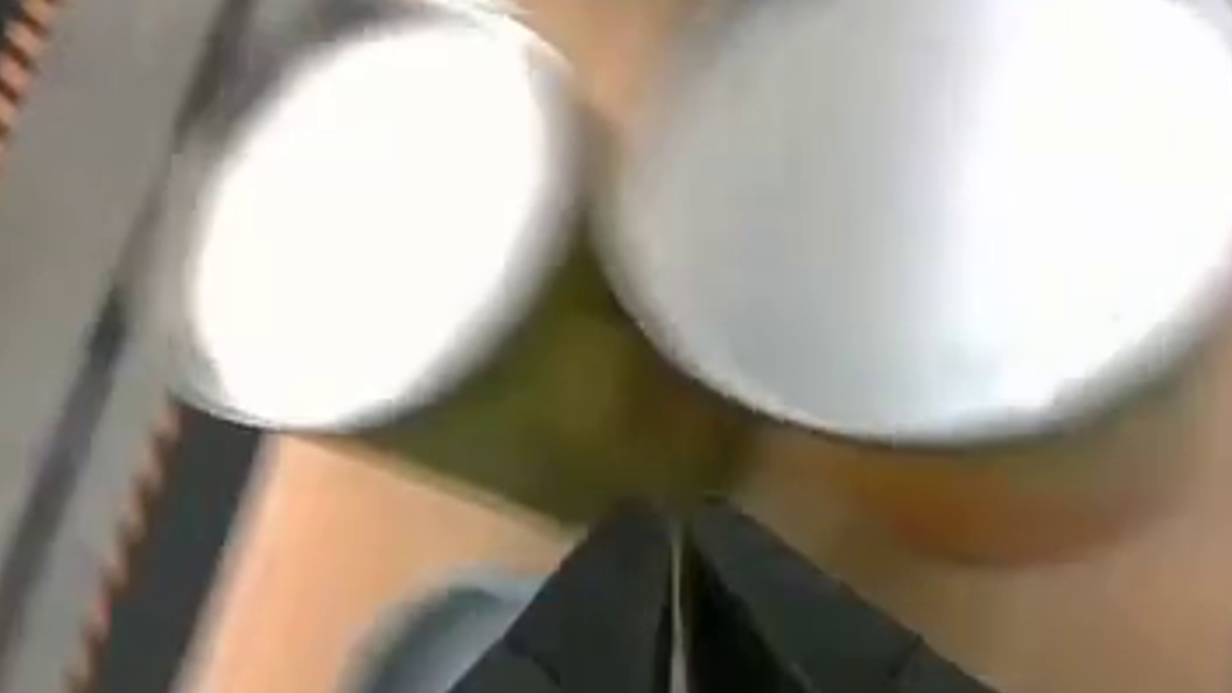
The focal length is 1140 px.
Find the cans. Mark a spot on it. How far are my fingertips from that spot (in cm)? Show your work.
Where the fingertips would meet: pixel (675, 544), depth ≈ 11.0 cm
Cans: pixel (950, 148), depth ≈ 11.8 cm
Ahead = object depth − fingertip depth = 11.8 − 11.0 = 0.8 cm
Right of the fingertips ≈ 3.0 cm
Down from the fingertips ≈ -4.0 cm
Distance = √(ahead² + right² + down²) = √(0.8² + 3.0² + (-4.0)²) = 5.1 cm
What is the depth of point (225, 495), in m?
1.384
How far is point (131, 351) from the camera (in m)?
1.534
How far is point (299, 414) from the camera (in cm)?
14.2
